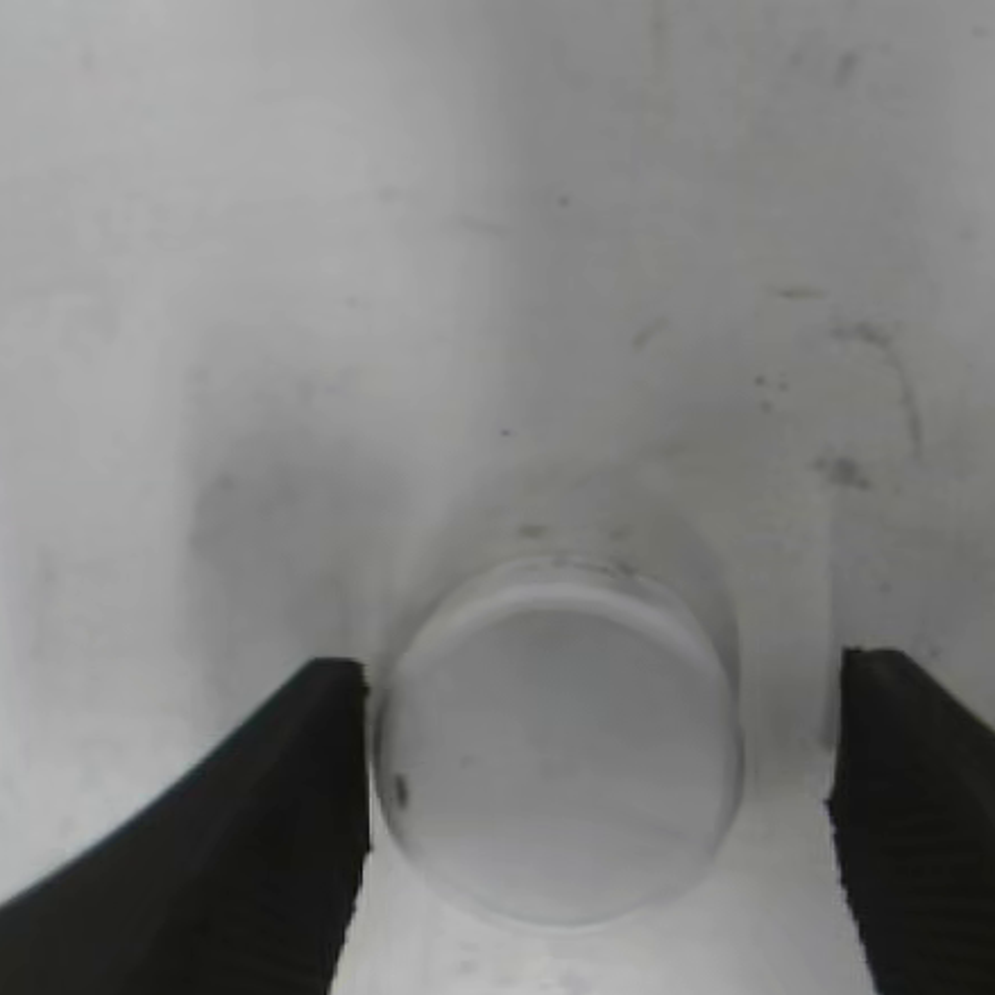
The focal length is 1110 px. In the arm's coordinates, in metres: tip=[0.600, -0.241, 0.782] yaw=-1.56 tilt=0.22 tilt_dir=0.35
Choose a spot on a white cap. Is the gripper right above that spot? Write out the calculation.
White cap: at (558, 740)
Where the gripper would land: (604, 736)
Offset right in the picture ≈ -0.004 m
Offset up in the picture ≈ 0.004 m
Picture right, in the arm's axes = (cos(yaw), sin(yaw)) = (cos(-1.56), sin(-1.56)) = (0.011, -1.000)
Picture up, in the arm's axes = (-sin(yaw), cos(yaw)) = (1.000, 0.011)
Move = offset right × picture right + offset up × picture up = -0.004 × (0.011, -1.000) + 0.004 × (1.000, 0.011) = (0.004, 0.004) m
Goal = tip + move = (0.600, -0.241) + (0.004, 0.004) = (0.604, -0.237) m
Distance to move = √(0.004² + 0.004²) = 0.006 m
Lined up (within 0.02 m)? 0.006 < 0.02, so yes
